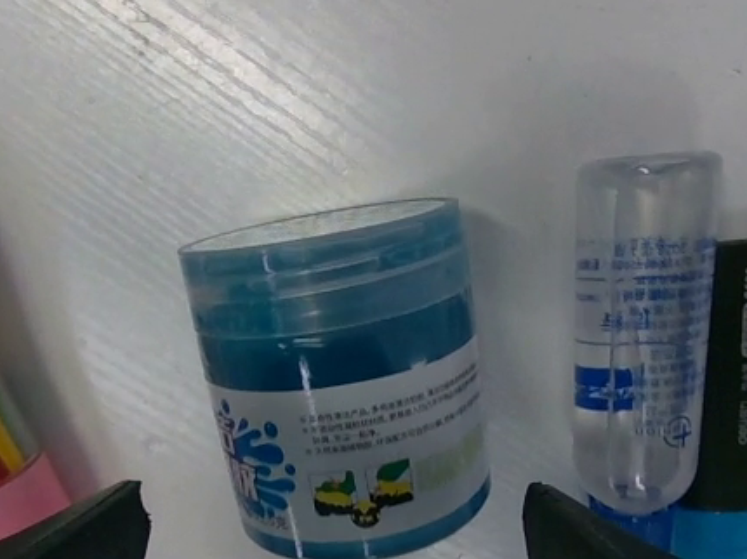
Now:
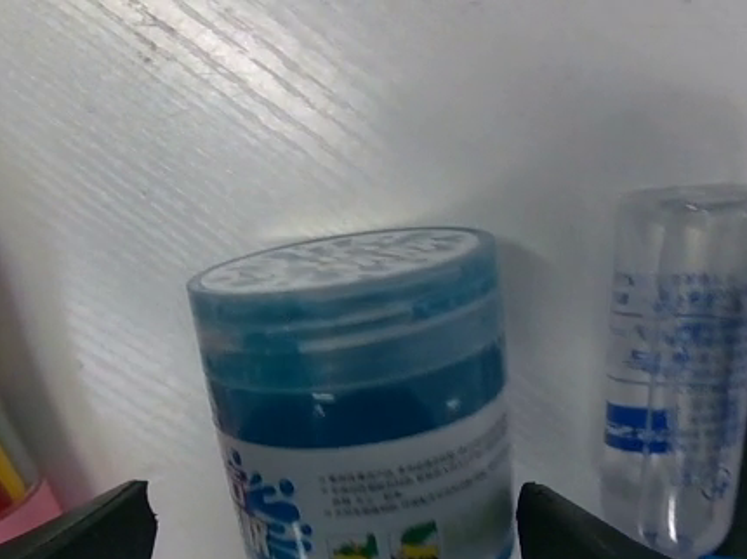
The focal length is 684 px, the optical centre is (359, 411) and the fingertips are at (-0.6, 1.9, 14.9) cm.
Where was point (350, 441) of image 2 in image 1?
[327, 383]
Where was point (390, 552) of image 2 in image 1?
[367, 488]
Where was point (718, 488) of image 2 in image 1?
[680, 436]
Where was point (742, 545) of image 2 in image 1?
[708, 495]
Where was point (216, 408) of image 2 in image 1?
[207, 364]
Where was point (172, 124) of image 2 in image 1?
[165, 112]
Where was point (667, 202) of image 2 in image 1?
[619, 166]
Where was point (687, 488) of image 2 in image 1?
[651, 438]
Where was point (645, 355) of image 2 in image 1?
[607, 315]
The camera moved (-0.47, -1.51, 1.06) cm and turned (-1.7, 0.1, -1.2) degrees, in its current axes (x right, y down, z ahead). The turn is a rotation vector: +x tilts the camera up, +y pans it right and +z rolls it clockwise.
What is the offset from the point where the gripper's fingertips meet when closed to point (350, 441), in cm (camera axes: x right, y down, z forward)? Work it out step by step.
Match in image 1: (327, 383)
Lens distortion: small
Corrected for the turn = (327, 383) rotated by (1.7, -0.1, 1.2) degrees = (327, 362)
Disparity in y = 362 - 441 = -79 px
Pixels from centre = 362 - 411 = -49 px
Depth = (focal length × move down - pixels from centre × move ahead) / disparity = (684 × (-1.51) - (-49) × 1.06) / (-79) = (-1032.84 - (-51.94)) / (-79) = -980.9 / (-79) = 12.4 cm
Right of the camera = (x - centre x) × depth / focal length = (350 - 359) × 12.4 / 684 = -0.2 cm
Down from the camera = (y - centre y) × depth / focal length = (441 - 411) × 12.4 / 684 = 0.5 cm
Offset = (right, down, depth) - fingertips = (-0.2, 0.5, 12.4) - (-0.6, 1.9, 14.9) = (0.4, -1.4, -2.5) cm
Would closing now pinch that exact spot? no
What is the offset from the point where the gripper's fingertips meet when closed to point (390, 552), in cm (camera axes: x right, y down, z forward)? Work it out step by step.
Match in image 1: (367, 488)
Lens distortion: small
Corrected for the turn = (367, 488) rotated by (1.7, -0.1, 1.2) degrees = (364, 468)
Disparity in y = 468 - 552 = -84 px
Pixels from centre = 468 - 411 = 57 px
Depth = (focal length × move down - pixels from centre × move ahead) / disparity = (684 × (-1.51) - 57 × 1.06) / (-84) = (-1032.84 - 60.42) / (-84) = -1093.26 / (-84) = 13.0 cm
Right of the camera = (x - centre x) × depth / focal length = (390 - 359) × 13.0 / 684 = 0.6 cm
Down from the camera = (y - centre y) × depth / focal length = (552 - 411) × 13.0 / 684 = 2.7 cm
Offset = (right, down, depth) - fingertips = (0.6, 2.7, 13.0) - (-0.6, 1.9, 14.9) = (1.2, 0.8, -1.9) cm
Would closing now pinch that exact spot? yes
